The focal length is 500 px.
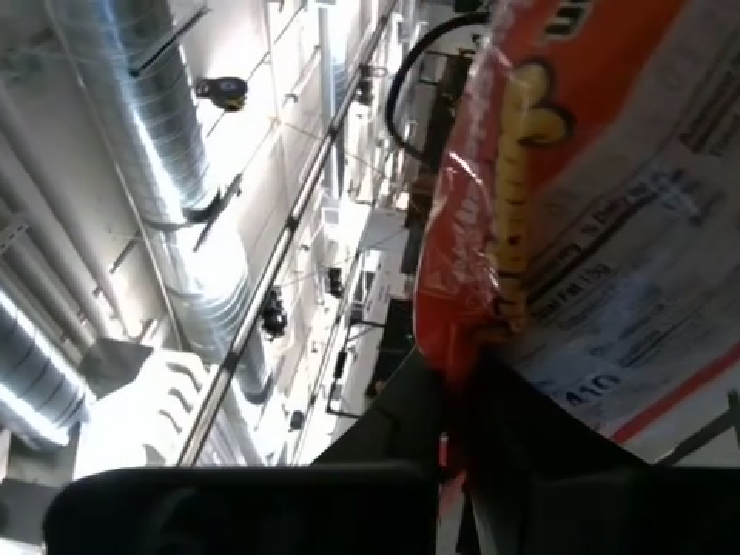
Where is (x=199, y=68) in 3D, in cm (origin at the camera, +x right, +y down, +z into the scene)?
(-105.6, -130.8, 320.9)

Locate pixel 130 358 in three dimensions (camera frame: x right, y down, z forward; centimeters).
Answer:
(-122.5, 41.7, 265.5)

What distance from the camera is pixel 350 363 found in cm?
439.9

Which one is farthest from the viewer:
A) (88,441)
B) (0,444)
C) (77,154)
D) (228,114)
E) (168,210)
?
(228,114)

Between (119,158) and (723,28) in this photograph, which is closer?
(723,28)

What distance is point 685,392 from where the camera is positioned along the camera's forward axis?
0.11m

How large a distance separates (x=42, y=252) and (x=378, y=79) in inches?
140.92

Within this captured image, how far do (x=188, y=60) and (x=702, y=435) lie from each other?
3.41 metres

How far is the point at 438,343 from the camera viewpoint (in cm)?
9.5

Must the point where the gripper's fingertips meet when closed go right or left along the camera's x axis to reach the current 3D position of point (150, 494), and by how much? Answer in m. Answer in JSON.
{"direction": "left", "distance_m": 0.034}

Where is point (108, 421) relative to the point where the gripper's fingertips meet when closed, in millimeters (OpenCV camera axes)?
(-1146, 606, 2133)

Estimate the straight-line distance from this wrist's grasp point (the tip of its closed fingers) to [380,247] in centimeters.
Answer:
459.0

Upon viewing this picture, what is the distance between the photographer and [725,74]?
0.239ft

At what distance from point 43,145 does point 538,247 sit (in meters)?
2.83

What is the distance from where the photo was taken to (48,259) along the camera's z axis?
2453 millimetres

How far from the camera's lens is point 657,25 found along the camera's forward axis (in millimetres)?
70

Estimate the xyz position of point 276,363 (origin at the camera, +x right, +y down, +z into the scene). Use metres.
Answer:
(-0.780, 0.727, 4.313)

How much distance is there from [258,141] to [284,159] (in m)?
0.42

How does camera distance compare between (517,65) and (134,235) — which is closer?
(517,65)

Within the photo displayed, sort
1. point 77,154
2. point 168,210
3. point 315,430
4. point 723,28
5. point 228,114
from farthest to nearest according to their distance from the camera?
point 315,430
point 228,114
point 168,210
point 77,154
point 723,28

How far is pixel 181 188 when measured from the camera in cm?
283.7

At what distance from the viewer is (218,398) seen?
3131 mm

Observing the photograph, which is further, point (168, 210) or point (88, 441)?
point (168, 210)

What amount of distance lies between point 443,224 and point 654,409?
0.222 feet

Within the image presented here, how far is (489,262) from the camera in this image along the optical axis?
8.8 cm

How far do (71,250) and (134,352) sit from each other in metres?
0.59

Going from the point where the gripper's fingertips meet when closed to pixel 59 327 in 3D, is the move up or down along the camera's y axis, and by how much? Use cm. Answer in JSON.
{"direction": "down", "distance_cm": 22.4}
